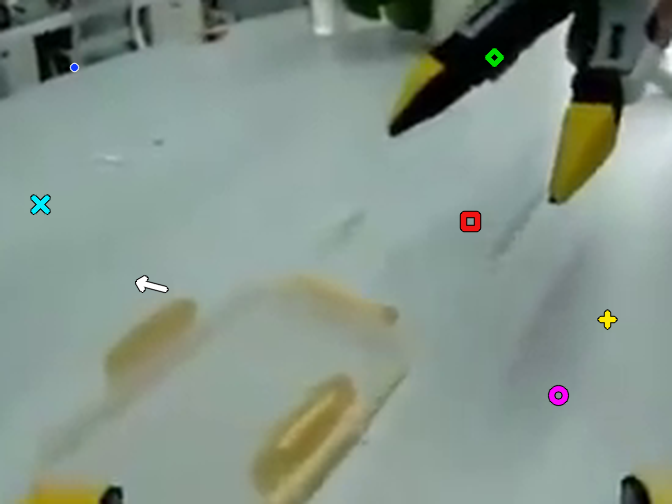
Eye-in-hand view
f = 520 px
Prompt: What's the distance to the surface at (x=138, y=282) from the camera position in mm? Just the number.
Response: 321

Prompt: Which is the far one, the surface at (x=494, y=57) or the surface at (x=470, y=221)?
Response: surface at (x=470, y=221)

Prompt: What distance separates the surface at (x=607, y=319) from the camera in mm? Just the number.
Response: 270

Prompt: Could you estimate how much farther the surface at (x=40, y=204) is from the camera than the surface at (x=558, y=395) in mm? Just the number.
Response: 200

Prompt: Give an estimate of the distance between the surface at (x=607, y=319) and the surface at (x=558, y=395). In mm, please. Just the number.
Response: 71

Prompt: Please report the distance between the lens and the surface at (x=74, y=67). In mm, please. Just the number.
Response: 2565

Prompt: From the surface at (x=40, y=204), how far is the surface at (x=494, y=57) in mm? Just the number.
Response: 404

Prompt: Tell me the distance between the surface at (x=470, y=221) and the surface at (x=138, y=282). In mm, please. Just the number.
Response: 234

